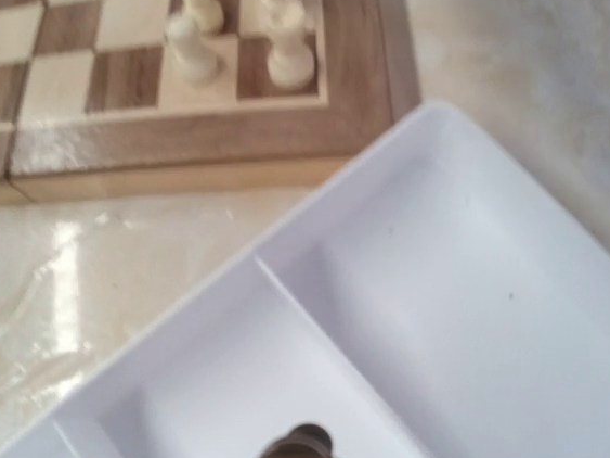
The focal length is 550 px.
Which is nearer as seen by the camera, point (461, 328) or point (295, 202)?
point (461, 328)

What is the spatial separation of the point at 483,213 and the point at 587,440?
3.46 inches

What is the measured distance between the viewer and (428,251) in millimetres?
196

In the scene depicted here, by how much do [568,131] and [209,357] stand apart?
166 mm

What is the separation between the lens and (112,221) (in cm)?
21.0

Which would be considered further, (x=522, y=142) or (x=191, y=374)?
(x=522, y=142)

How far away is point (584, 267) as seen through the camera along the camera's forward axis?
169 mm

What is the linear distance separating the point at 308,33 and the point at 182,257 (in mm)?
98

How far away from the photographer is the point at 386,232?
0.199m

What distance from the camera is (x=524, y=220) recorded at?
0.182 m

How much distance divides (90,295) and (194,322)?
5.2cm

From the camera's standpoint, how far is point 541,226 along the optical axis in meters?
0.176

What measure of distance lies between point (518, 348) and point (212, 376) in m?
0.106

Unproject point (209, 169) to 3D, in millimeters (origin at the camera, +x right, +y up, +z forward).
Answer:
(-34, 21, 194)

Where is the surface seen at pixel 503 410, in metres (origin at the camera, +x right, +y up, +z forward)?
(0.067, -0.061, 0.176)

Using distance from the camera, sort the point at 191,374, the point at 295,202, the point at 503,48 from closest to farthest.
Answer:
the point at 191,374
the point at 295,202
the point at 503,48

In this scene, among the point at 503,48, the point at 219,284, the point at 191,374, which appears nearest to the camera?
the point at 219,284

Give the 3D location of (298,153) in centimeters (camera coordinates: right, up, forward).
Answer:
(-0.2, 2.6, 18.8)

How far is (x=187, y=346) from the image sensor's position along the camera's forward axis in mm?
188

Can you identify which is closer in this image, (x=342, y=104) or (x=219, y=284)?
(x=219, y=284)

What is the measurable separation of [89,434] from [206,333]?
0.052 m

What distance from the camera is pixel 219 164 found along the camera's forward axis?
7.51 inches

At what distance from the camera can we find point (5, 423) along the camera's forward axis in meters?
0.184
